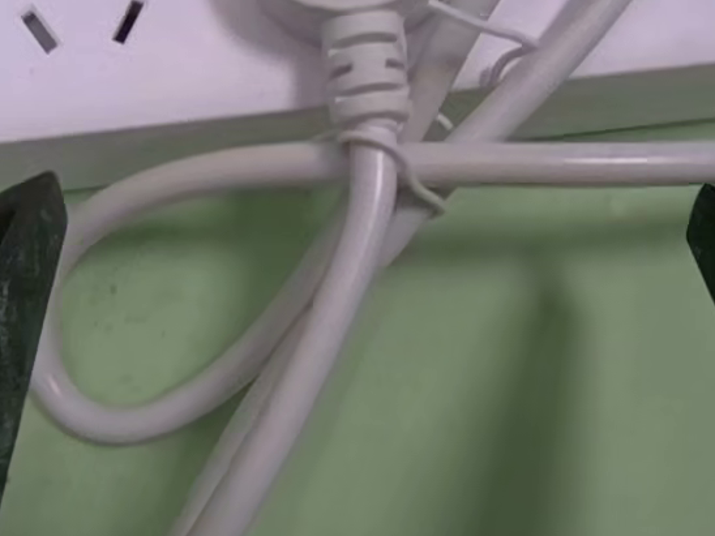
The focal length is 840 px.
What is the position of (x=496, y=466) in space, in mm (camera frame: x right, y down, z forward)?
(24, 35, 152)

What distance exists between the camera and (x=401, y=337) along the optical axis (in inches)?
6.05

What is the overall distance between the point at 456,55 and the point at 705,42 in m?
0.042

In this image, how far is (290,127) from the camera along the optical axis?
130mm

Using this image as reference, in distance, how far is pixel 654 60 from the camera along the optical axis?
5.12 inches

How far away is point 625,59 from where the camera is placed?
130mm

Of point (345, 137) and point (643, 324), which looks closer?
point (345, 137)

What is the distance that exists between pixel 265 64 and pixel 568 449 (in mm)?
86

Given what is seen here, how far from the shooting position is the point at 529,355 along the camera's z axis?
155mm

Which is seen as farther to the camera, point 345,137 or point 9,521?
point 9,521

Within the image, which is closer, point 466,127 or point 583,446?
point 466,127

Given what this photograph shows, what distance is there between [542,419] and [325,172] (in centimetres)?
6.4

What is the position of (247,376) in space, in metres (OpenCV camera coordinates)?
(-0.019, 0.018, 0.144)

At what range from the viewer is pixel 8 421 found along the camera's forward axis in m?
0.097

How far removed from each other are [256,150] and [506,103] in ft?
0.122

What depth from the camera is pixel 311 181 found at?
12.3cm

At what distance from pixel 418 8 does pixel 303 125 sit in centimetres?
2.6

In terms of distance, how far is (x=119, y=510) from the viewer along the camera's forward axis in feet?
0.483

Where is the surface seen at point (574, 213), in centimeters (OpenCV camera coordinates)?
(4.0, -1.0, 15.8)

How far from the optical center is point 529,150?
0.391 feet
